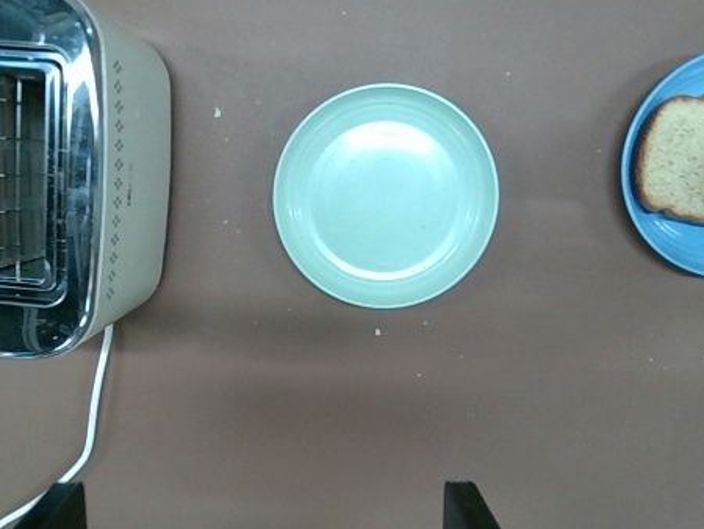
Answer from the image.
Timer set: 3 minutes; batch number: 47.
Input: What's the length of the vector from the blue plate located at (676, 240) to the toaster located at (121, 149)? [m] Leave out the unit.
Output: 0.482
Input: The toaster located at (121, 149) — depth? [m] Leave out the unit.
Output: 0.419
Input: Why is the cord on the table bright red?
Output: The cord isn't red; it is white.
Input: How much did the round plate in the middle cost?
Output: I can't tell what the plate cost from a photo.
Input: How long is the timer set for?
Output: The timer is set for 3 minutes.
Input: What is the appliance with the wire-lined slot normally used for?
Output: It is normally used for toasting slices of bread.
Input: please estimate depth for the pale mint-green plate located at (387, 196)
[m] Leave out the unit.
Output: 0.562
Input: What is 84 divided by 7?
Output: 84 divided by 7 is 12.
